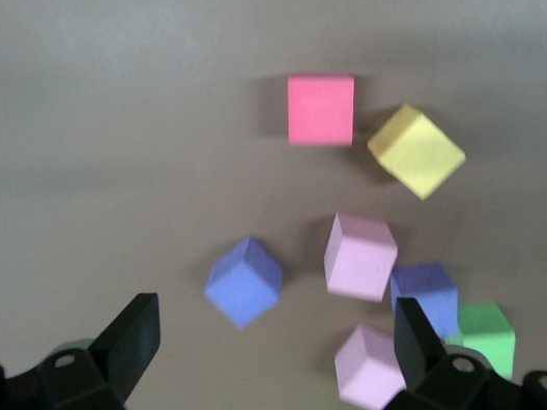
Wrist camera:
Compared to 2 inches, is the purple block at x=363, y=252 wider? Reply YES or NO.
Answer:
YES
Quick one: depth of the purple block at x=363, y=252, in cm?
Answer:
41.3 centimeters
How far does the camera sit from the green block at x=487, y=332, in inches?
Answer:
18.1 inches
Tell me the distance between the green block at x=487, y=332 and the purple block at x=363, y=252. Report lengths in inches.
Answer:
7.4 inches
